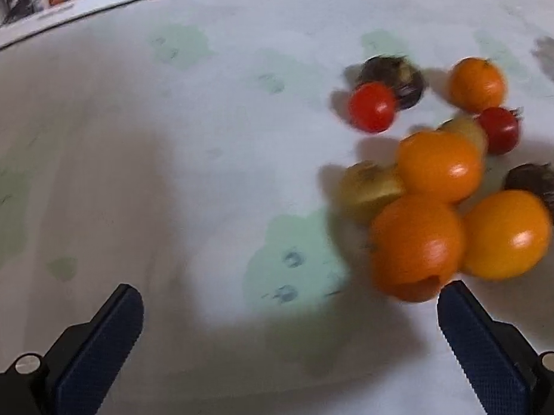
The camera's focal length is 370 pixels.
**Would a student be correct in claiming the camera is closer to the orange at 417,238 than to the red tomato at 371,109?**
yes

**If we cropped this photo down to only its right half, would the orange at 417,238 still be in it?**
yes

